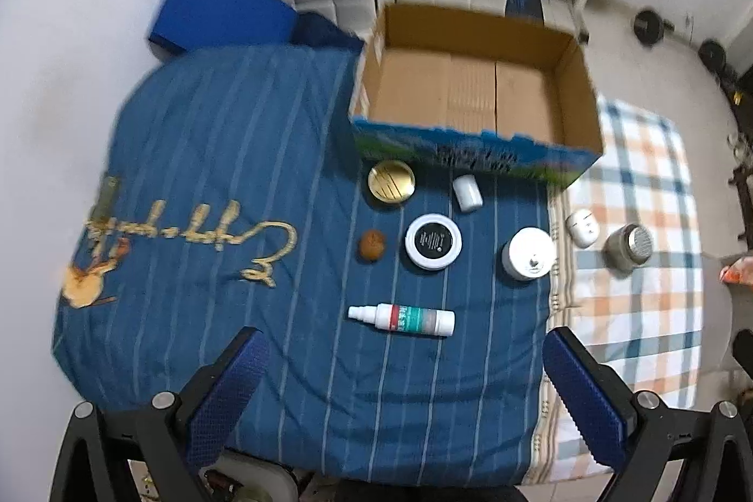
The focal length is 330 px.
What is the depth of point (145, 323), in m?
0.354
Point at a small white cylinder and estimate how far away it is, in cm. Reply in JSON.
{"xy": [467, 192], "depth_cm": 41.3}
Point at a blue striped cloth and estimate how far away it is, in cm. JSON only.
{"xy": [250, 126], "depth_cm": 45.3}
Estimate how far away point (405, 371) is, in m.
0.368
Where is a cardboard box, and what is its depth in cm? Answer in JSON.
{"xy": [464, 89], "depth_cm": 48.1}
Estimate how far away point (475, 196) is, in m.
0.413
